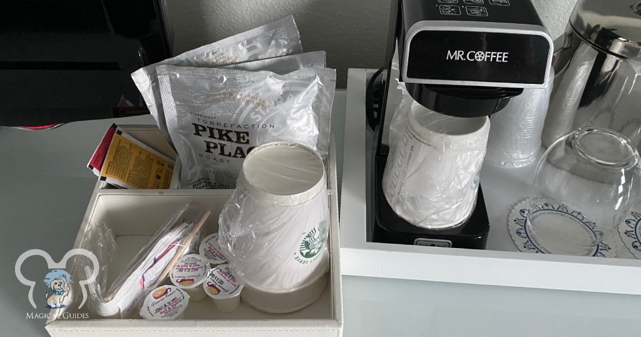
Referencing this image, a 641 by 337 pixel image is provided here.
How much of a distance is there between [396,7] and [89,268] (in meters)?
0.45

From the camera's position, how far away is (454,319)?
57 centimetres

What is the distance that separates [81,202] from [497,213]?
0.58 m

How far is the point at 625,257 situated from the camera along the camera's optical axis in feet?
2.05

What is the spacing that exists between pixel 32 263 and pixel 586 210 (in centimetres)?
72

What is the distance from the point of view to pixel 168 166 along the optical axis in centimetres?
69

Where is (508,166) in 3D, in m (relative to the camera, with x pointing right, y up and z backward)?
(0.28, 0.00, -0.74)

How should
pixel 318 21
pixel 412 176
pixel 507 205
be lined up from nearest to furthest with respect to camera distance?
pixel 412 176, pixel 507 205, pixel 318 21

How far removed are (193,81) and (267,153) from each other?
161 millimetres

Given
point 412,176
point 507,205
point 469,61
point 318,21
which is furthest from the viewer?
point 318,21

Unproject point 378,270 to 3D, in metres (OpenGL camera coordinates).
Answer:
(0.07, -0.12, -0.58)

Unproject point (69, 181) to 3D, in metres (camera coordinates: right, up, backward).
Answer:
(-0.37, -0.02, -0.73)

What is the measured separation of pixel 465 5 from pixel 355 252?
0.28 meters

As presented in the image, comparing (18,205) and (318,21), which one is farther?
(318,21)

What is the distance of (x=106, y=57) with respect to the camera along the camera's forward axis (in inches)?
25.0

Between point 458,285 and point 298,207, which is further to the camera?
point 458,285

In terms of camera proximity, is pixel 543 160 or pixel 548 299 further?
pixel 543 160

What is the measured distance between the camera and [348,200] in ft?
2.04

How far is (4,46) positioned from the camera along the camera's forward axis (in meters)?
0.62

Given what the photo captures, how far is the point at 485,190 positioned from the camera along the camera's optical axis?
702 mm

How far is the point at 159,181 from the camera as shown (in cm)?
66

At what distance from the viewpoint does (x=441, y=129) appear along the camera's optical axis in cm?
54

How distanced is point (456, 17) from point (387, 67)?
0.20 m
